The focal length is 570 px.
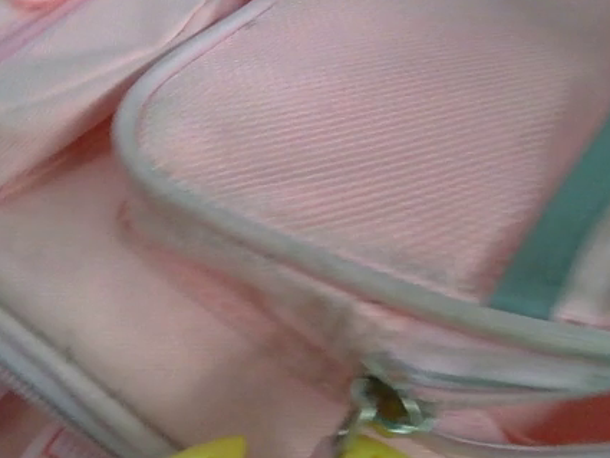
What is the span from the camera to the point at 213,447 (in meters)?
0.084

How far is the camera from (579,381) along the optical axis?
0.266ft

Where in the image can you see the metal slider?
(388, 407)

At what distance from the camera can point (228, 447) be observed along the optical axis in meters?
0.084

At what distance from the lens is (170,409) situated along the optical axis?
104mm

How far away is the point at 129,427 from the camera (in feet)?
0.332

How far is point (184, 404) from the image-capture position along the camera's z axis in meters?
0.105

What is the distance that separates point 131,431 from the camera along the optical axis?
0.101 meters

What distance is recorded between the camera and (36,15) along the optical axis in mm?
160
